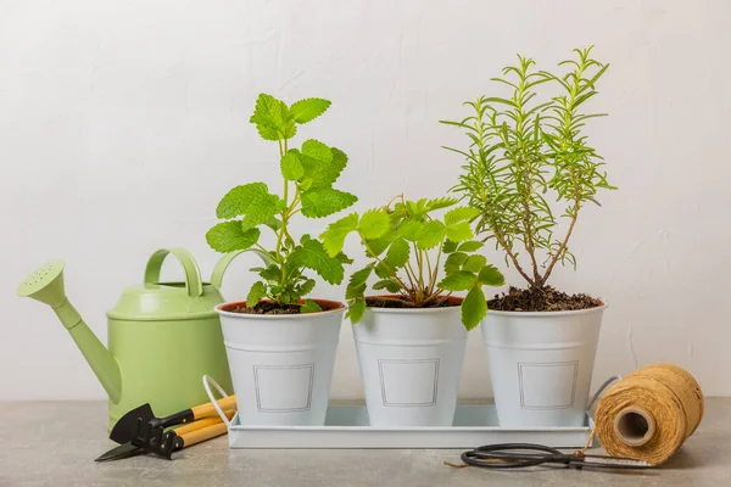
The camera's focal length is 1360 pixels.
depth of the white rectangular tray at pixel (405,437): 132.6 centimetres
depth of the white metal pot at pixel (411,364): 132.0 centimetres
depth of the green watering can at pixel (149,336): 138.5 centimetres
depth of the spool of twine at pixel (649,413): 123.8 centimetres
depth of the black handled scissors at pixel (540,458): 126.9 centimetres
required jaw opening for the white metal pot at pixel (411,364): 11.3 centimetres
